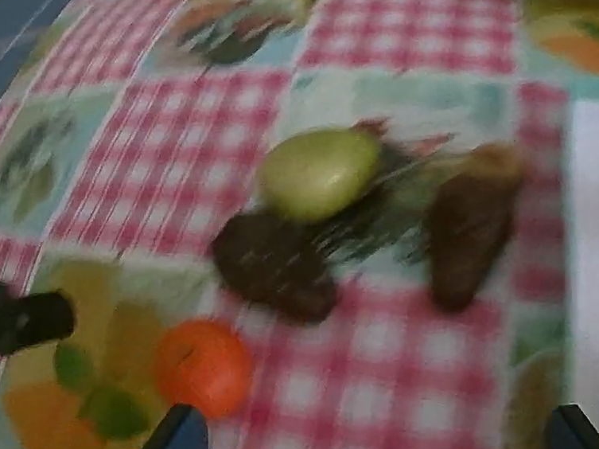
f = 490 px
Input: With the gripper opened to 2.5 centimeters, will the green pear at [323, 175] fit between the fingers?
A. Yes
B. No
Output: B
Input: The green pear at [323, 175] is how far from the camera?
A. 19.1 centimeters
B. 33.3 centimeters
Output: A
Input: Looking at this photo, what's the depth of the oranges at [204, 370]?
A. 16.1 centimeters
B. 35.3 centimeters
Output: A
